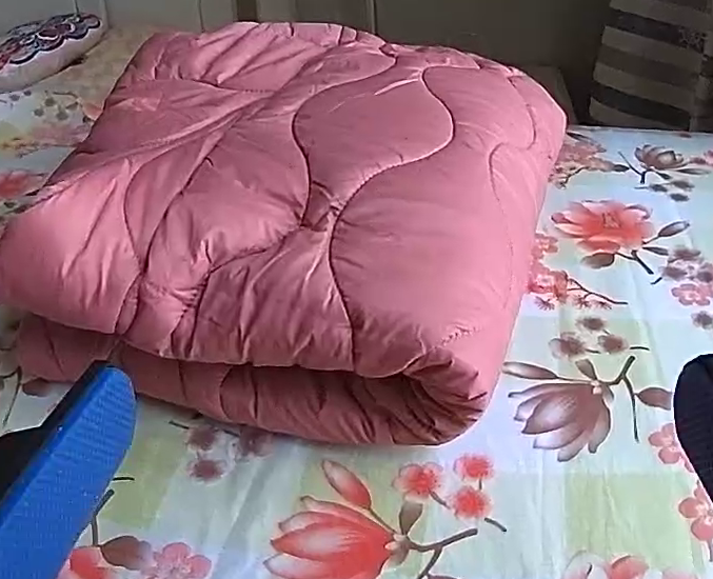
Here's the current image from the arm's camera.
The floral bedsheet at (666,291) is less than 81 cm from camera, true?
Yep.
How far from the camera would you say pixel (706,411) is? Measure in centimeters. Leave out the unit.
9.4
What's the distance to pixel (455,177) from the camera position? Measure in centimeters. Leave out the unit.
27.6
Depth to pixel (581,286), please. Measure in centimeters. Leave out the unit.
37.2
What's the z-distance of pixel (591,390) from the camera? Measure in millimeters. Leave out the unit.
304
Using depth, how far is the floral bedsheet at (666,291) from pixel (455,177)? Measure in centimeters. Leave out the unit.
17.4
